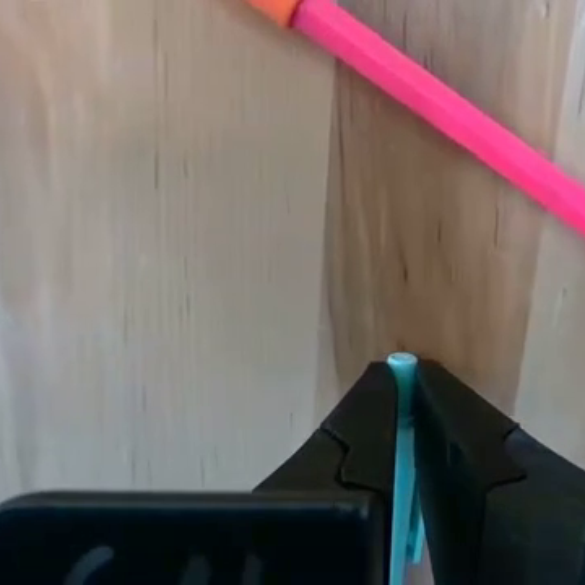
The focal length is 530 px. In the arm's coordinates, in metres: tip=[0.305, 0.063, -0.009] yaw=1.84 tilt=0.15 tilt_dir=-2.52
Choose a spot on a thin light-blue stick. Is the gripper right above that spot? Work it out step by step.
Thin light-blue stick: at (402, 377)
Spot straight below the gripper: (407, 382)
Error right in the image ≈ -0.002 m
Error up in the image ≈ 0.006 m
Image right, in the arm's axes = (cos(yaw), sin(yaw)) = (cos(1.84), sin(1.84)) = (-0.266, 0.964)
Image up, in the arm's axes = (-sin(yaw), cos(yaw)) = (-0.964, -0.266)
Move = error right · image right + error up · image up = -0.002 · (-0.266, 0.964) + 0.006 · (-0.964, -0.266) = (-0.005, -0.004) m
New position = tip + move = (0.305, 0.063) + (-0.005, -0.004) = (0.300, 0.059) m
Distance to move = √((-0.005)² + (-0.004)²) = 0.006 m
Lined up (within 0.02 m)? 0.006 < 0.02, so yes
